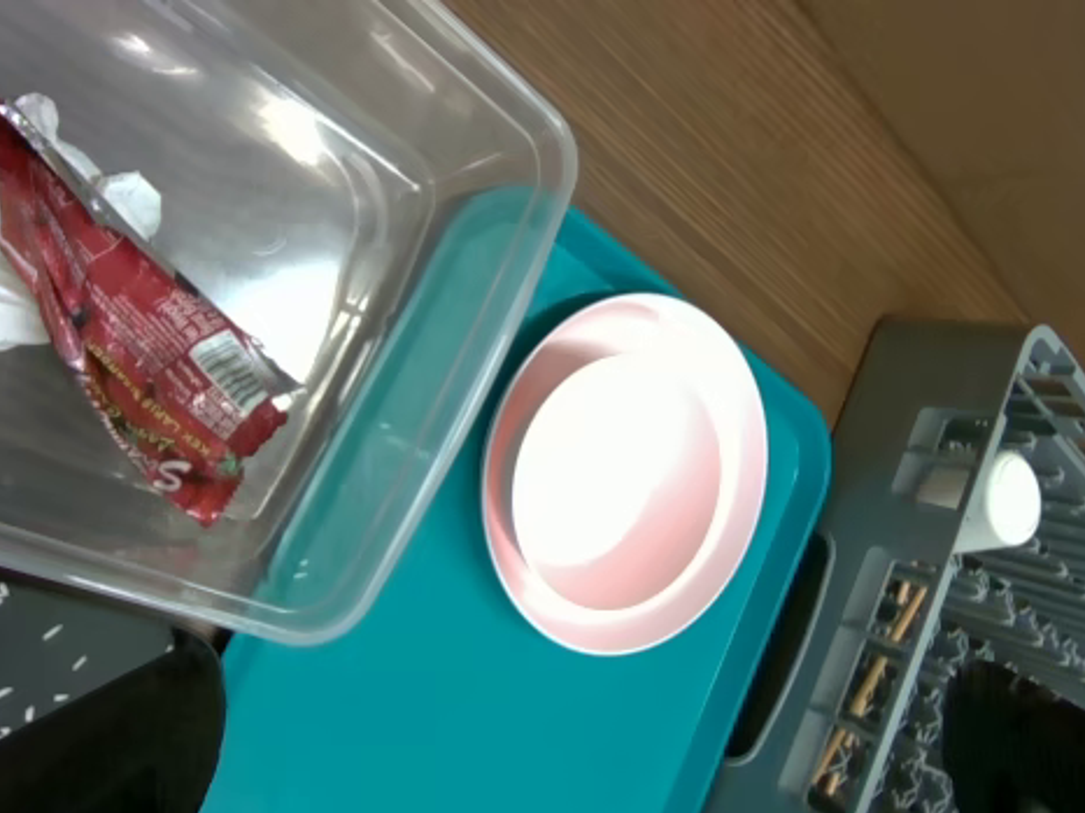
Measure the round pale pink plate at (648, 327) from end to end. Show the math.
Real span ≈ 18.3 cm
Opposite edges: (625, 297), (625, 653)
Span in the image = 653 - 297 = 356 px
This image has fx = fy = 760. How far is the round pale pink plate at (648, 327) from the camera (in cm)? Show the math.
Depth = focal length × real span / span in the image = 760 × 18.3 / 356 = 39.1 cm
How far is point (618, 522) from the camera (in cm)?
40.9
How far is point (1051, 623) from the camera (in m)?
0.626
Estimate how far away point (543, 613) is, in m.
0.371
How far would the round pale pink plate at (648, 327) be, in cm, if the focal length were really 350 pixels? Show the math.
Depth = focal length × real span / span in the image = 350 × 18.3 / 356 = 18.0 cm
